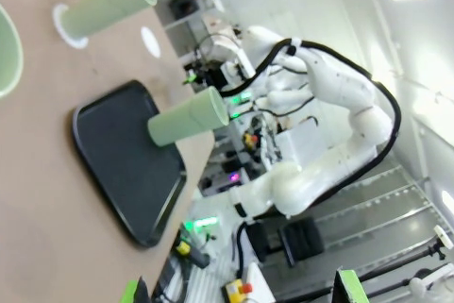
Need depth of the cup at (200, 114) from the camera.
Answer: 68.7 cm.
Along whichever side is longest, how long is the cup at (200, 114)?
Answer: 17.2 cm.
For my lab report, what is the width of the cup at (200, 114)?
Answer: 7.1 cm.
